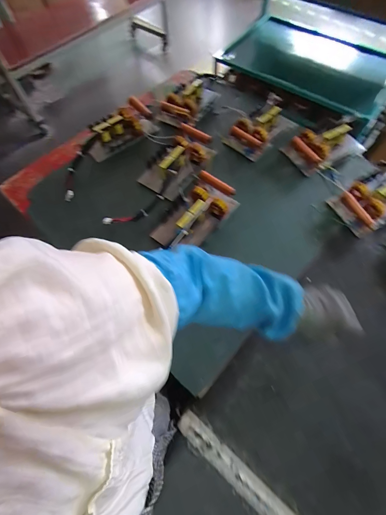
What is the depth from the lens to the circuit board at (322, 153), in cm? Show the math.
Edge pixels: (284, 155), (349, 126)
Actual size parallel to the image plane ≈ 20.7 cm
Apparent size = √((349 - 284)² + (155 - 126)²) = 71 px
Focal length ≈ 250 px
Depth = focal length · actual size / apparent size = 250 · 20.7 / 71 = 72.9 cm
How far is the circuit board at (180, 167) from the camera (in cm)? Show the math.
Edge pixels: (207, 133), (152, 191)
Actual size parallel to the image plane ≈ 21.7 cm
Apparent size = √((207 - 152)² + (191 - 133)²) = 80 px
Depth = focal length · actual size / apparent size = 250 · 21.7 / 80 = 67.8 cm
